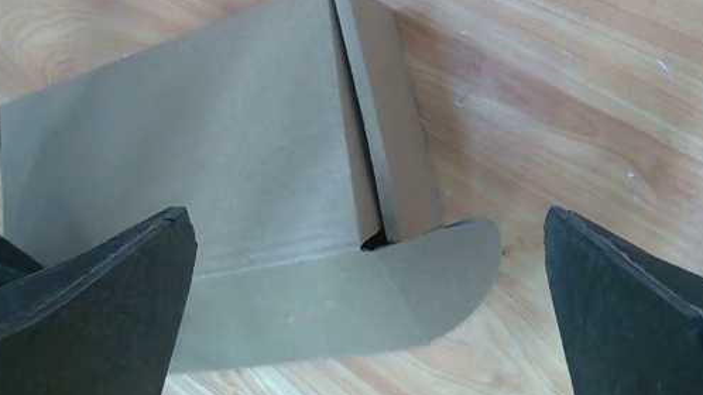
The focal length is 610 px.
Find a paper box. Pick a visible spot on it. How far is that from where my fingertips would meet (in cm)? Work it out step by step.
Where the fingertips would meet: pixel (343, 223), depth ≈ 14.9 cm
Paper box: pixel (247, 124), depth ≈ 21.0 cm
Forward = object depth - fingertip depth = 21.0 - 14.9 = 6.1 cm
Right of the fingertips ≈ -3.6 cm
Down from the fingertips ≈ -2.7 cm
Straight-line distance = sqrt(forward^2 + right^2 + down^2) = sqrt(6.1^2 + (-3.6)^2 + (-2.7)^2) = 7.6 cm
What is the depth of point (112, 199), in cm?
23.1
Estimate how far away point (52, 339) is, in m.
0.084
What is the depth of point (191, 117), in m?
0.220
